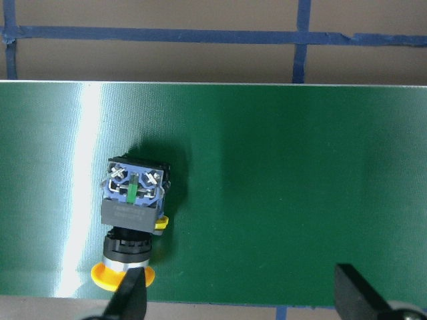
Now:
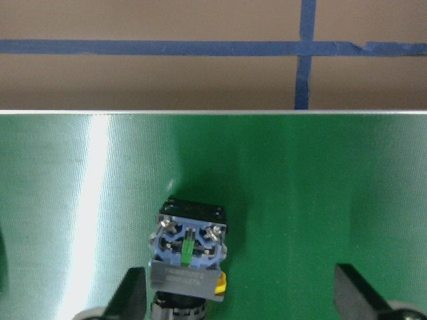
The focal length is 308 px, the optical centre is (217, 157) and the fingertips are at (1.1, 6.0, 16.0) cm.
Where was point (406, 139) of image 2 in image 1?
[396, 108]
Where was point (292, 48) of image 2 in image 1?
[290, 37]
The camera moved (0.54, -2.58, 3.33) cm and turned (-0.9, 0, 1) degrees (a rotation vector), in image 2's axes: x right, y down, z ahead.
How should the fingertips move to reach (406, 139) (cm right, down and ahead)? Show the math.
Match in image 1: (396, 108)
Lens distortion: small
Without the rotation = (396, 108) rotated by (0.9, 0, -1) degrees = (396, 100)
Parallax in y = 100 - 139 = -39 px
Pixels from centre = 100 - 157 = -57 px
Depth = (focal length × move down - pixels from centre × move ahead) / parallax = (308 × (-2.58) - (-57) × 3.33) / (-39) = (-794.64 - (-189.81)) / (-39) = -604.83 / (-39) = 15.5 cm
Right of the camera = (x - centre x) × depth / focal length = (406 - 217) × 15.5 / 308 = 9.5 cm
Down from the camera = (y - centre y) × depth / focal length = (139 - 157) × 15.5 / 308 = -0.9 cm
From the fingertips = (right, down, depth) - fingertips = (9.5, -0.9, 15.5) - (1.1, 6.0, 16.0) = (8.4, -6.9, -0.5) cm
Between the fingers? no
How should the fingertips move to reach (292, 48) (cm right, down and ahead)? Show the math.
Match in image 1: (290, 37)
Lens distortion: small
Without the rotation = (290, 37) rotated by (0.9, 0, -1) degrees = (288, 30)
Parallax in y = 30 - 48 = -18 px
Pixels from centre = 30 - 157 = -127 px
Depth = (focal length × move down - pixels from centre × move ahead) / parallax = (308 × (-2.58) - (-127) × 3.33) / (-18) = (-794.64 - (-422.91)) / (-18) = -371.73 / (-18) = 20.7 cm
Right of the camera = (x - centre x) × depth / focal length = (292 - 217) × 20.7 / 308 = 5.0 cm
Down from the camera = (y - centre y) × depth / focal length = (48 - 157) × 20.7 / 308 = -7.3 cm
From the fingertips = (right, down, depth) - fingertips = (5.0, -7.3, 20.7) - (1.1, 6.0, 16.0) = (3.9, -13.3, 4.7) cm
Between the fingers? no
